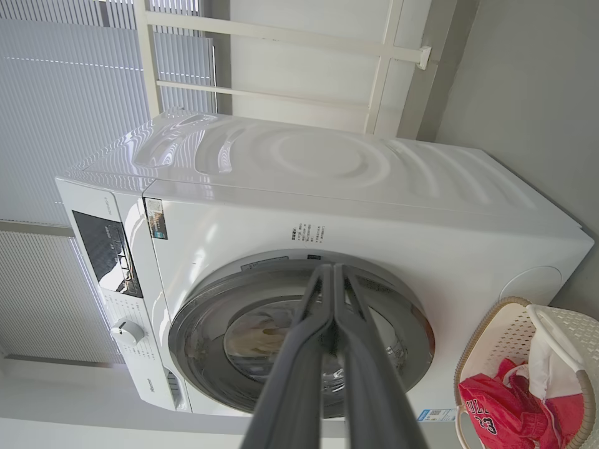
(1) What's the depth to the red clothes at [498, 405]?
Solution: Maybe 44.5 cm.
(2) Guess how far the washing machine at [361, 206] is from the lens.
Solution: About 47.6 cm.
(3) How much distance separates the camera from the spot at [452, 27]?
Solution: Roughly 93.5 cm.
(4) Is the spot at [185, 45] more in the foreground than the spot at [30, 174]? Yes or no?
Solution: Yes.
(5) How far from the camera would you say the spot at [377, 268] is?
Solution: That's 48.9 cm.
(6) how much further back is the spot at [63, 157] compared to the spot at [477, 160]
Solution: 76.8 cm behind.
